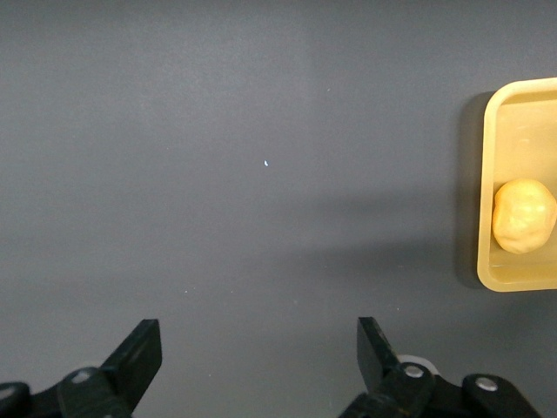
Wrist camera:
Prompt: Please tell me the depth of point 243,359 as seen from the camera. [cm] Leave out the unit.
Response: 50.9

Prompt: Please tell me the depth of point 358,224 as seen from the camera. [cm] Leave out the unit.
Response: 45.4

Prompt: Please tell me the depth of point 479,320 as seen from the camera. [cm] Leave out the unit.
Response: 48.0

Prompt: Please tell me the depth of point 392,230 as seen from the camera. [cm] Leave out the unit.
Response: 45.4

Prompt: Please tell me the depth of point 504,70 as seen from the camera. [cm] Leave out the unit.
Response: 40.3

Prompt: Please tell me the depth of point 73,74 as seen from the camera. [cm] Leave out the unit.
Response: 42.3

